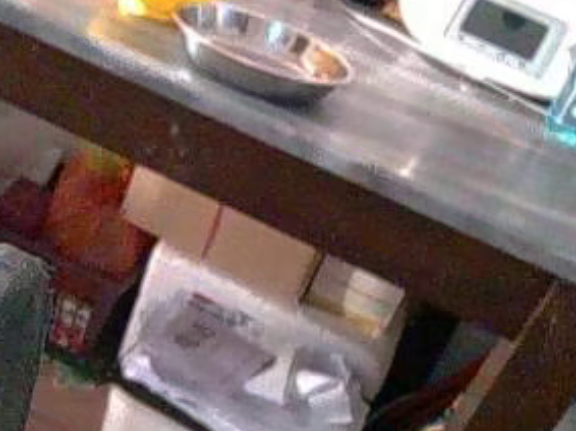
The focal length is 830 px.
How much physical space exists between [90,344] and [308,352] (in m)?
0.406

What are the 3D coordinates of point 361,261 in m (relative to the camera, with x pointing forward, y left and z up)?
(0.689, -0.060, -0.038)

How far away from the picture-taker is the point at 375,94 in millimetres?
790

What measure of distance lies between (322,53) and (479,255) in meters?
0.224

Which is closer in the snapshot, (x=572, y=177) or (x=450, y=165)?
(x=450, y=165)

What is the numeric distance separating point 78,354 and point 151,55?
2.751ft

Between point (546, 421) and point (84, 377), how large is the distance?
2.880ft

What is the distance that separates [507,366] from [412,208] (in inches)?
6.42

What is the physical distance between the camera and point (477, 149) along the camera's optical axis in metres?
0.756

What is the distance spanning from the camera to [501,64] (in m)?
0.959

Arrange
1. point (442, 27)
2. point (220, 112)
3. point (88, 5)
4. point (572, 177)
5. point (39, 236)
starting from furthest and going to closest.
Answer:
1. point (39, 236)
2. point (442, 27)
3. point (572, 177)
4. point (88, 5)
5. point (220, 112)

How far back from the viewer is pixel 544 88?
94.9 centimetres

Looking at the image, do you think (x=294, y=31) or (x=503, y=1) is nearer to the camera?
(x=294, y=31)

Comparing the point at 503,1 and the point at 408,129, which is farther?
the point at 503,1

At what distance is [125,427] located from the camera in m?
1.088

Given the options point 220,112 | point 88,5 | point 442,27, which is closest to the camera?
point 220,112

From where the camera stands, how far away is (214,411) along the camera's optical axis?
40.28 inches

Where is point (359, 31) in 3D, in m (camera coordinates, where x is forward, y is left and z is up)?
(0.997, -0.084, 0.219)

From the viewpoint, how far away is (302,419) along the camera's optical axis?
1.061 metres

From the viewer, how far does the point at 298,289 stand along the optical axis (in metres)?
1.227

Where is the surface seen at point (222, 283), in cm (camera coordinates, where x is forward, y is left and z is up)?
(121.2, 9.6, -10.0)

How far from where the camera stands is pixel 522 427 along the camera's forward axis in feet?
2.291

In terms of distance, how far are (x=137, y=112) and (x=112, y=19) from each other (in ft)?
0.291
